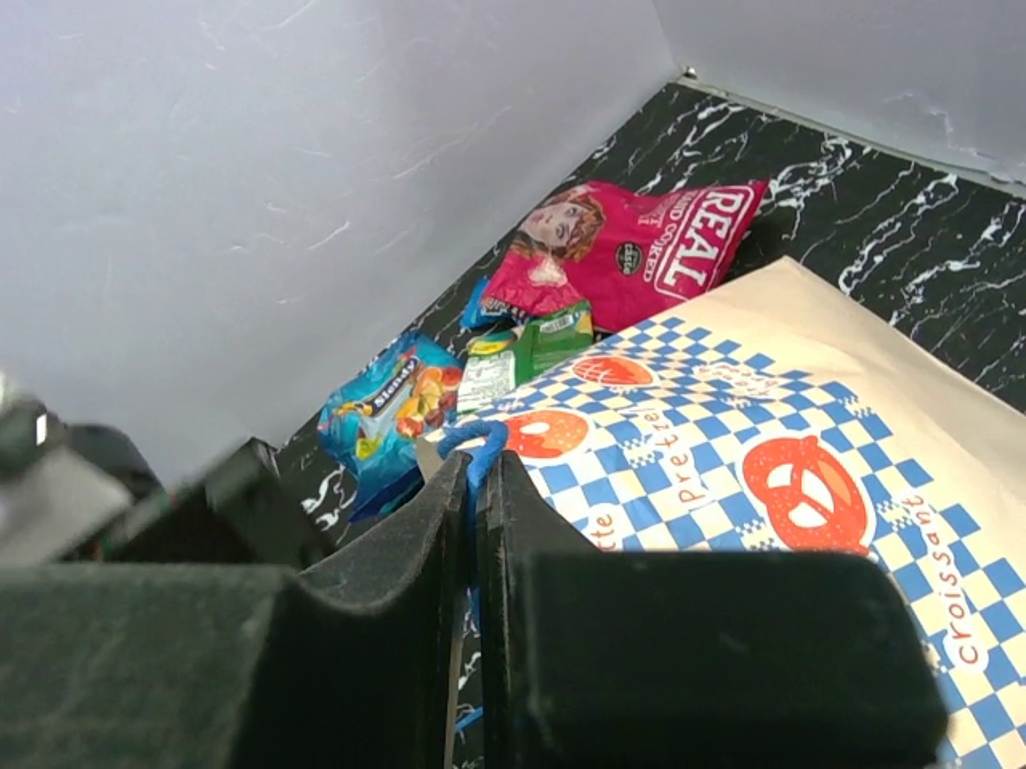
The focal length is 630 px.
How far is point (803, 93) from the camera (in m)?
0.650
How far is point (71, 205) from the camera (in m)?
0.587
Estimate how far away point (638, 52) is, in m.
0.775
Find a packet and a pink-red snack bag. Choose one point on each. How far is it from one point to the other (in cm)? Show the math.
Packet: at (401, 399), depth: about 66.8 cm
Pink-red snack bag: at (611, 247), depth: about 60.8 cm
Difference in the image plane: about 25.9 cm
Depth difference = 66.8 - 60.8 = 6.0 cm
Distance = sqrt(difference in the image plane^2 + depth difference^2) = sqrt(25.9^2 + 6.0^2) = 26.6 cm
